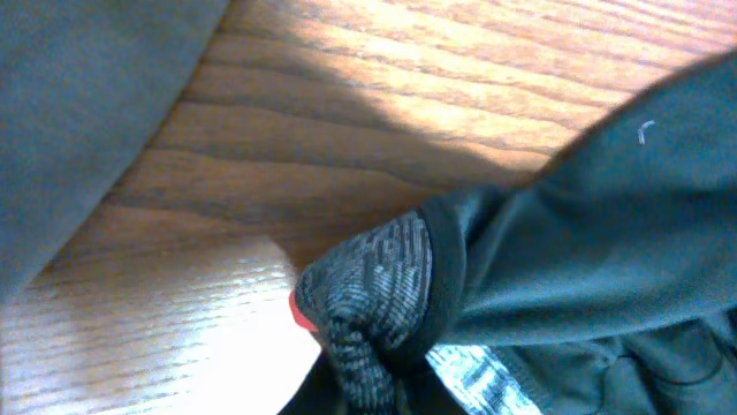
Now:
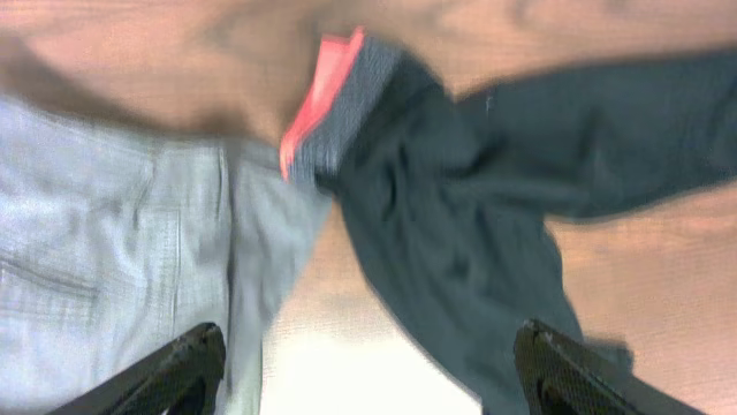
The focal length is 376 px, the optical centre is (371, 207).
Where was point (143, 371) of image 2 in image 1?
on the gripper
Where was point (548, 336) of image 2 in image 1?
on the gripper
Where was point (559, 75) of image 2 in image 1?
out of view
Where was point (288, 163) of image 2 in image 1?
out of view
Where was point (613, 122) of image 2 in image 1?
out of view
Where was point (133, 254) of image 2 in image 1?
out of view
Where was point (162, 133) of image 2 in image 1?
out of view
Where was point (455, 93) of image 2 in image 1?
out of view
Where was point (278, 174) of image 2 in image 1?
out of view
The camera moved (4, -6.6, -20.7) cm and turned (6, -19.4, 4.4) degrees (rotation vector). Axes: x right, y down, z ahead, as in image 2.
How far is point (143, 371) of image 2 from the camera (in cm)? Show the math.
In image 1: it moves with the camera, so can't triangulate
Depth by eye: about 6.7 cm
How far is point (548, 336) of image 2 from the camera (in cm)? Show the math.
In image 1: it moves with the camera, so can't triangulate
Depth by eye: about 8.1 cm
